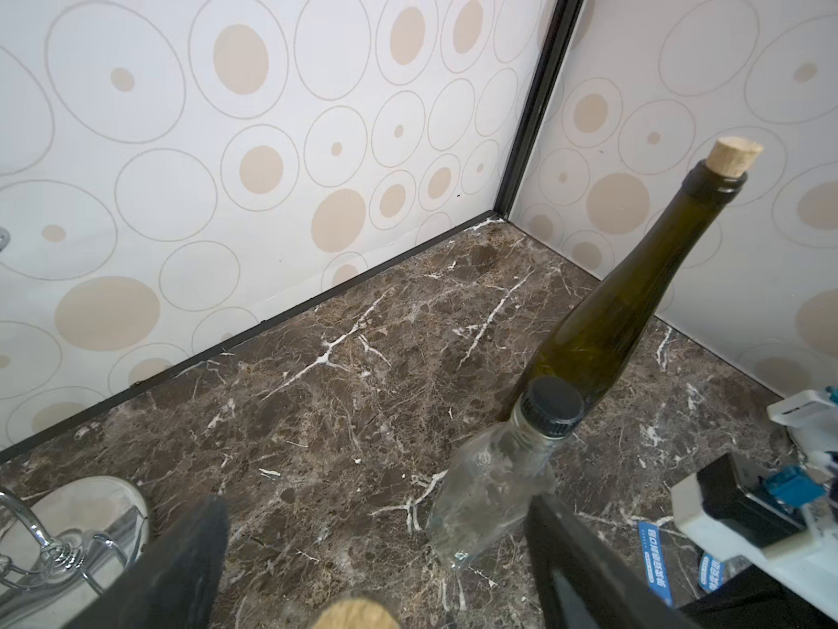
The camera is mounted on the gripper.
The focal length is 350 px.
The cork @ (734, 153): left or right of the hand? Right.
How much should the hand move up or down, in its own frame, to line up with the cork @ (734, 153)? No need to be exact. Up: 0.07 m.
Forward gap along the gripper's axis between gripper tips and the black cap @ (552, 407)? No need to be exact. 0.07 m.
In order to align with the black cap @ (552, 407), should the arm translate left or right? Right.
What's the along-axis gap between the gripper tips and the green wine bottle @ (587, 348)? No need to be exact. 0.21 m.
Is the green wine bottle @ (587, 348) sitting left or right of the fingertips? Right.
Work out how far the cork @ (734, 153) is from the camera's viewpoint. No need to be exact. 0.21 m.
